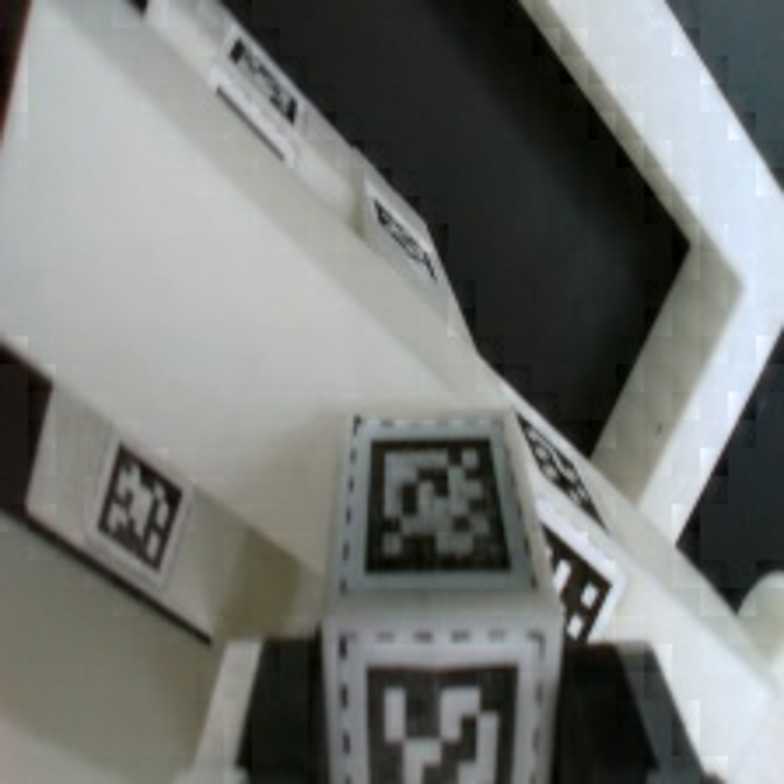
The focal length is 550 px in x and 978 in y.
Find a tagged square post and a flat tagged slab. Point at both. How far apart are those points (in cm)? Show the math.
Tagged square post: at (439, 596), depth ≈ 6.9 cm
Flat tagged slab: at (141, 386), depth ≈ 9.2 cm
Difference in the image plane ≈ 5.0 cm
Depth difference = 9.2 − 6.9 = 2.3 cm
Straight-line distance = √(difference in the image plane² + depth difference²) = √(5.0² + 2.3²) = 5.5 cm
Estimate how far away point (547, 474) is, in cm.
11.4
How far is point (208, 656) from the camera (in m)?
0.14
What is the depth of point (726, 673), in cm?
12.7
